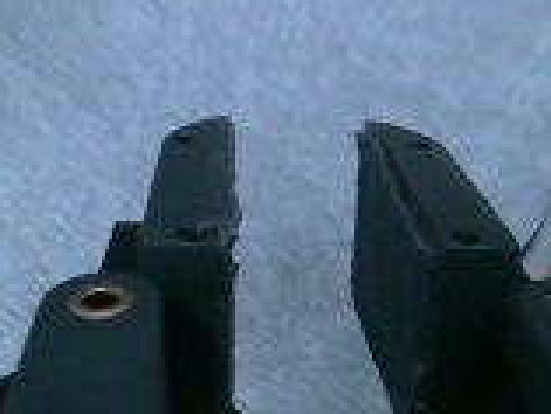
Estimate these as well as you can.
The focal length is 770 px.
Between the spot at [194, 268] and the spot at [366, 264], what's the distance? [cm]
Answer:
3.1 centimetres.
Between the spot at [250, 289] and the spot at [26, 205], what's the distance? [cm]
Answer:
6.7 centimetres.
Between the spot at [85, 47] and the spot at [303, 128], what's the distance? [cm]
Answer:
7.2 centimetres.
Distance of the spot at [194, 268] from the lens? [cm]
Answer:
7.5 centimetres.
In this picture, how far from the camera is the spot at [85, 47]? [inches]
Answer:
8.8 inches.
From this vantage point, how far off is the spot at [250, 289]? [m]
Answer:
0.180 metres.
